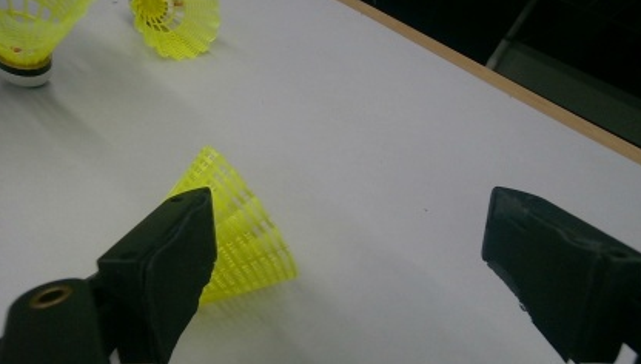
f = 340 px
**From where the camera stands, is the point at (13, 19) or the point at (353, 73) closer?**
point at (13, 19)

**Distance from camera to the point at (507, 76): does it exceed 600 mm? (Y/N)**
Y

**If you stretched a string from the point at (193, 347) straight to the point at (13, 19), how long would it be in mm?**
181

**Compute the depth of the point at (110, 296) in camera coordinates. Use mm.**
61

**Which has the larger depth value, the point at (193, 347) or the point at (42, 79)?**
point at (42, 79)

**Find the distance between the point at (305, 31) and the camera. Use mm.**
345

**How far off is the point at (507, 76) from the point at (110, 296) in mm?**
1735

